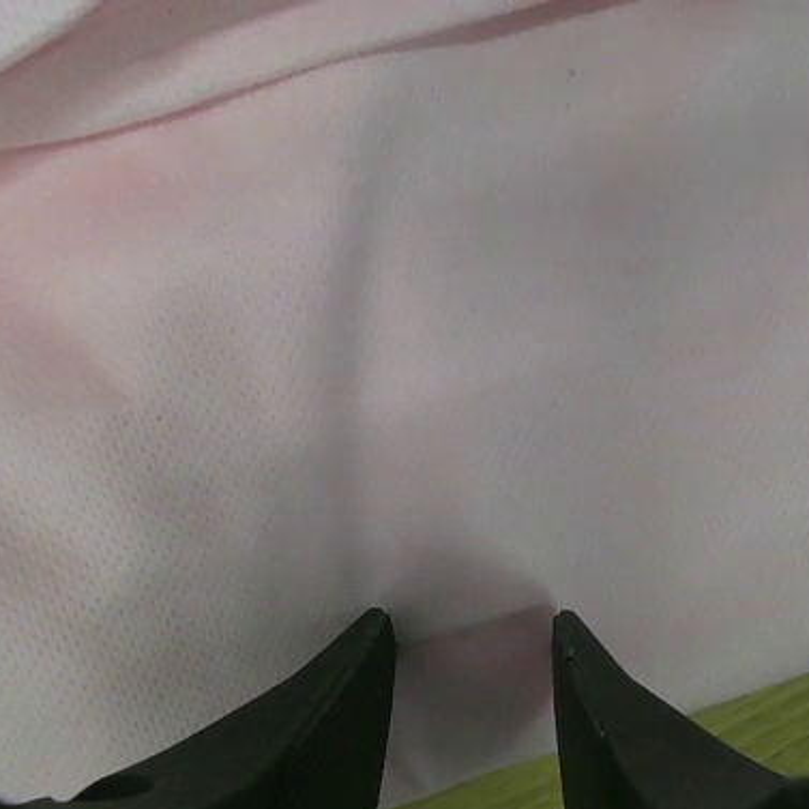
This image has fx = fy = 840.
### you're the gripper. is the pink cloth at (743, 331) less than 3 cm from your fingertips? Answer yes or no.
no

